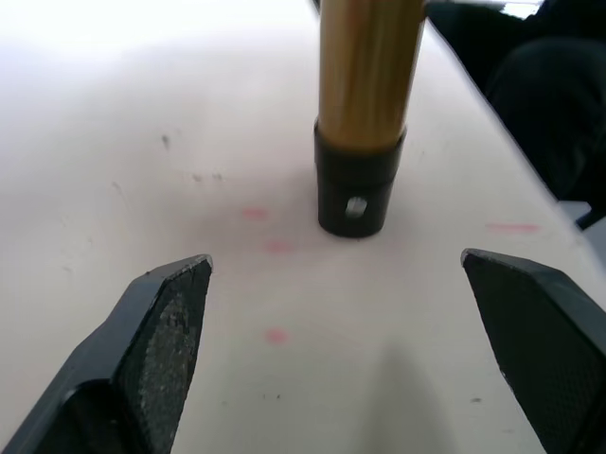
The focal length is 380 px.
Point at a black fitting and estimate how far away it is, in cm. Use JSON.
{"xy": [354, 180], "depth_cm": 12.6}
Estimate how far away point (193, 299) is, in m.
0.085
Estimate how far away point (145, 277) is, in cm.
7.5
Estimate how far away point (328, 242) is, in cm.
14.2
